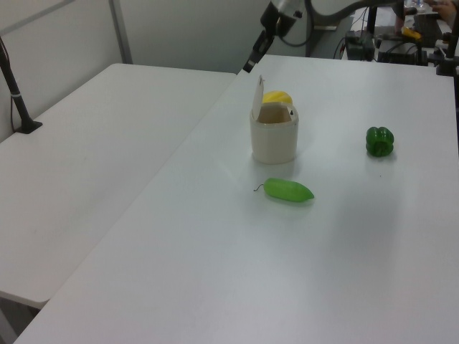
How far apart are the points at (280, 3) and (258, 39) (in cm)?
10.9
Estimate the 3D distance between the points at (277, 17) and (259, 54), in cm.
9.2
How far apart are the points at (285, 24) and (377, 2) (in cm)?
23.5
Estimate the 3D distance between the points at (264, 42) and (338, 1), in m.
0.23
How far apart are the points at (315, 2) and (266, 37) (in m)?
0.19
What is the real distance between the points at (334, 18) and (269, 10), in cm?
19.5
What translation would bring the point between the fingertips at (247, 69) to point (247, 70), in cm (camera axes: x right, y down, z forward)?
0.2, 0.5, -0.6
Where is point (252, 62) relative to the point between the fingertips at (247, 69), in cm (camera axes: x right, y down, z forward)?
1.2, -1.0, -2.7
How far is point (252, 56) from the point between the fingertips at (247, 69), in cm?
6.0
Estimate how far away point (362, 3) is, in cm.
83.3
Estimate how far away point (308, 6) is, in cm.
87.8
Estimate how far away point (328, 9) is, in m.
0.85
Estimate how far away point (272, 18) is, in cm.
100.3
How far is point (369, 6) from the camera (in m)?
0.83
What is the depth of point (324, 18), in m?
0.87
